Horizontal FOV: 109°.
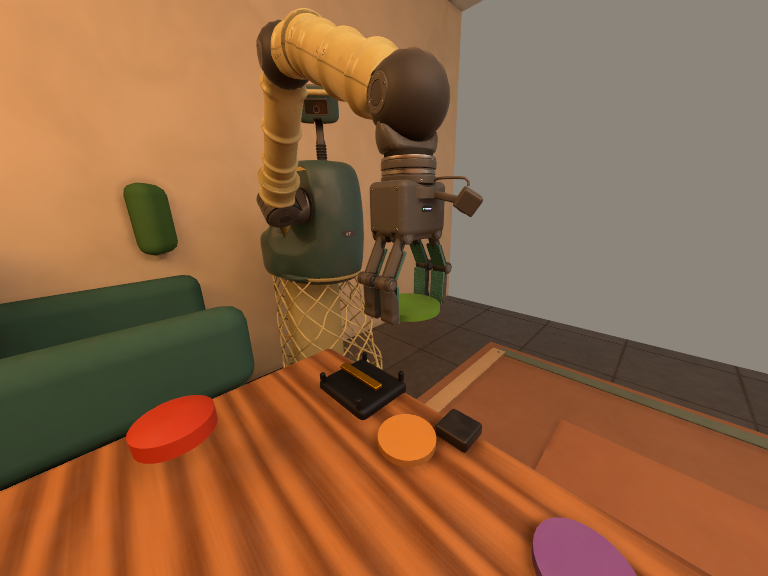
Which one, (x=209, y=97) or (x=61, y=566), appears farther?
(x=209, y=97)

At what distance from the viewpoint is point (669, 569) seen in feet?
0.907

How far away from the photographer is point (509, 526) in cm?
31.6

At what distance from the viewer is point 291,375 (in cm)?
60.6

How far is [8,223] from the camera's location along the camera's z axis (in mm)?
1115

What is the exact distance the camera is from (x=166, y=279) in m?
1.409

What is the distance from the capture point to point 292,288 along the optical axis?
1326 millimetres

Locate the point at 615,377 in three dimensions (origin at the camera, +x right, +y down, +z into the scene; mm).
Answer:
(1587, 614, 1901)

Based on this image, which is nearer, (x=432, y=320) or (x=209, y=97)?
(x=209, y=97)

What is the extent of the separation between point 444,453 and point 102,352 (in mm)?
921

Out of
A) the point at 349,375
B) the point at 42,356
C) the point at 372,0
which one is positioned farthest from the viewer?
the point at 372,0

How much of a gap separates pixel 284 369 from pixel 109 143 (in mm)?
1474

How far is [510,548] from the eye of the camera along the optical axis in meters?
0.296

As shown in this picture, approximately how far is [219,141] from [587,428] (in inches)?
99.90

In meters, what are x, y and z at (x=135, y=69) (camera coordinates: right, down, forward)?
(-1.145, -1.007, 1.278)

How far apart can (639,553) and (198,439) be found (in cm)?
50.2

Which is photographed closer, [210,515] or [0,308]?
[210,515]

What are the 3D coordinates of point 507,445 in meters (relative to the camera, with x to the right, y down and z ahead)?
(0.611, 0.779, 1.371)

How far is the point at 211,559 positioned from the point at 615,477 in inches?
61.78

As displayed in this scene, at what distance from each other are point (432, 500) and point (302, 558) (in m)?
0.157

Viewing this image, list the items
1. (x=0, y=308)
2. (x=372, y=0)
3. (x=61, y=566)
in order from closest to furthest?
(x=61, y=566) → (x=0, y=308) → (x=372, y=0)

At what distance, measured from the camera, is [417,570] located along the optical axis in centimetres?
28.0

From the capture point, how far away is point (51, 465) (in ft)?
2.400
